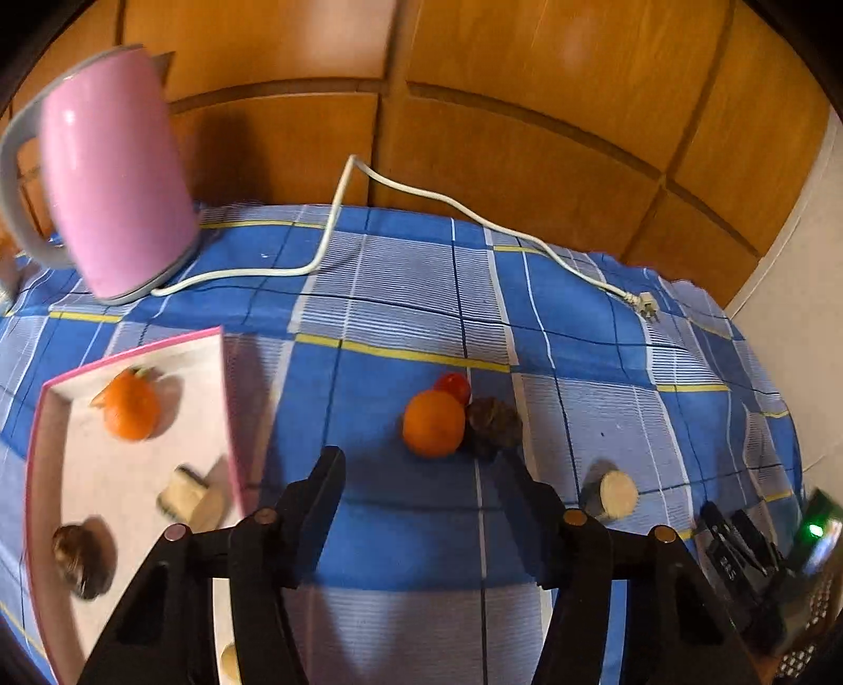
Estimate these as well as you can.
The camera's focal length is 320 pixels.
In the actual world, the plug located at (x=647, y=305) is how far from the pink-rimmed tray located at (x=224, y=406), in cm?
44.1 centimetres
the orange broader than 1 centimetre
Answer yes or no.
Yes
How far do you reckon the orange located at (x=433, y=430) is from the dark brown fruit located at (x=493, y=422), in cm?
4.4 centimetres
